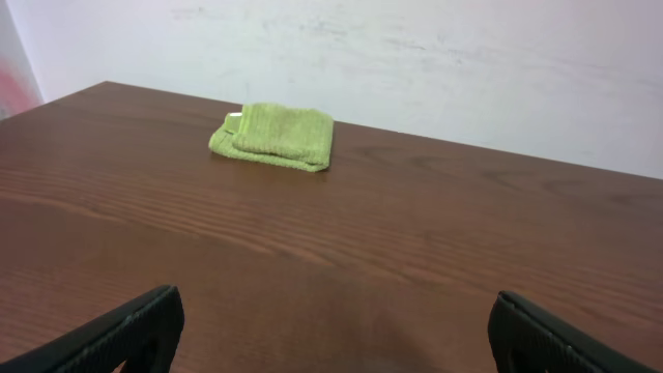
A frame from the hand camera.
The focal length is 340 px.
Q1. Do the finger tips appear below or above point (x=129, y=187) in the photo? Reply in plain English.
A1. The finger tips appear below point (x=129, y=187) in the photo.

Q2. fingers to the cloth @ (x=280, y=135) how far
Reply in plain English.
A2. The cloth is located 409mm from the end effector's fingertips.

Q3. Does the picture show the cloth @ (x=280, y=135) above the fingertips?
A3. Yes.

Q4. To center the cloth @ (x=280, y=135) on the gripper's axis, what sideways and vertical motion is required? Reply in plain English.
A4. The alignment correction needed for the cloth @ (x=280, y=135) in the gripper's own frame is 78mm left and 74mm down.

